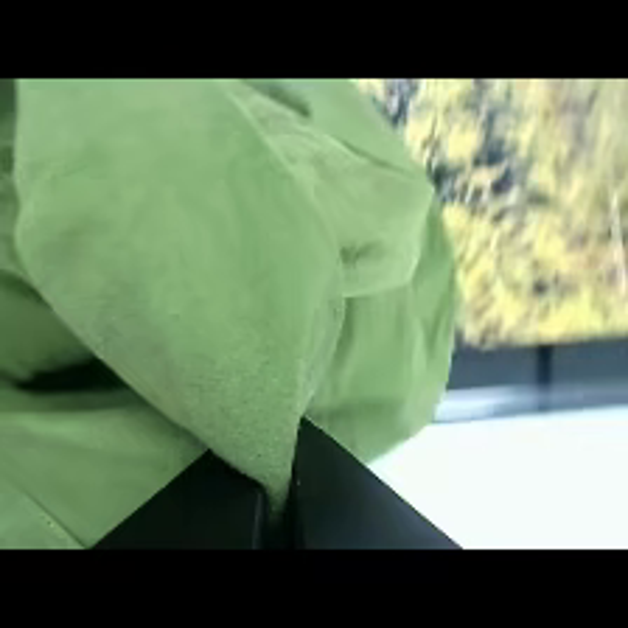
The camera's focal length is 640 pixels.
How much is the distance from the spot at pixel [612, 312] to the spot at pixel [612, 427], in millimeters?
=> approximately 93 millimeters
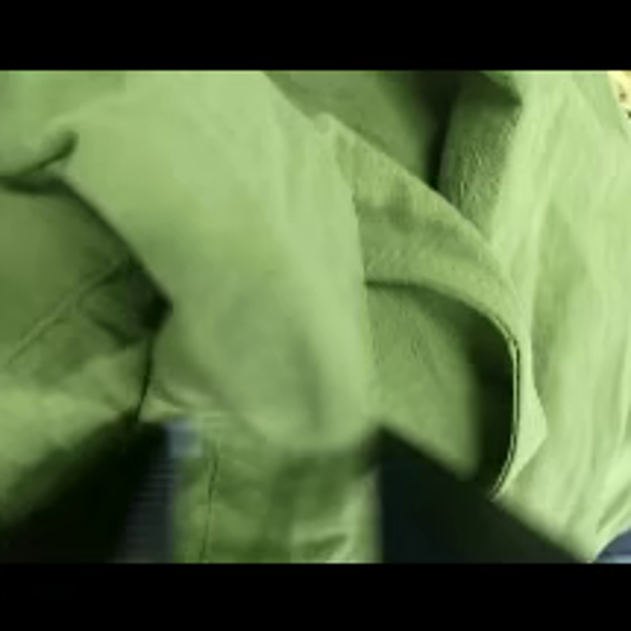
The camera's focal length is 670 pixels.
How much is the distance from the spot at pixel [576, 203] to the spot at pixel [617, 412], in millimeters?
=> approximately 69 millimeters
